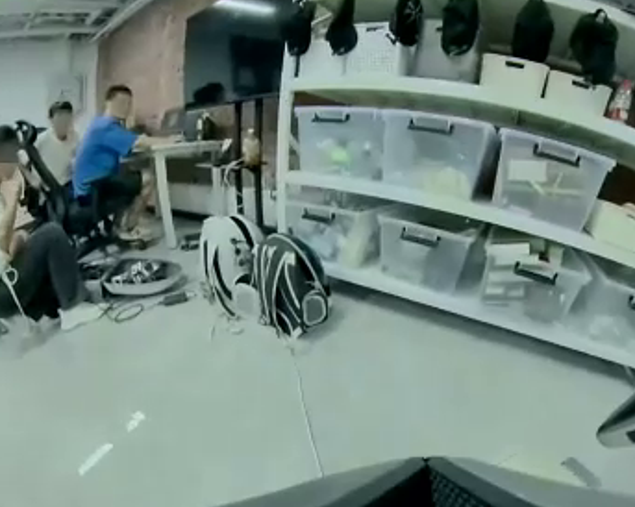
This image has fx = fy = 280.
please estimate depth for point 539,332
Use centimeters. 88.7 centimeters.
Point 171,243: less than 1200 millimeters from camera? Nope
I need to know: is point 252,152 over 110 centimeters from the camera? Yep
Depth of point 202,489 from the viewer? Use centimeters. Point 202,489 sits about 59.5 centimeters away.
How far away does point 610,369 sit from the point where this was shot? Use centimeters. It's roughly 77.8 centimeters from the lens.
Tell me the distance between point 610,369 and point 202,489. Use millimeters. I get 1742 millimeters.
